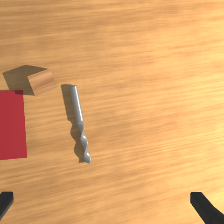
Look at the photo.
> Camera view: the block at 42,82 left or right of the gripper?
left
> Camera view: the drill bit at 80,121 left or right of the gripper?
left
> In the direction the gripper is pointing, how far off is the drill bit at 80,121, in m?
about 0.184 meters
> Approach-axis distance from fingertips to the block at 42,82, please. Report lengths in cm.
about 16.4 centimeters
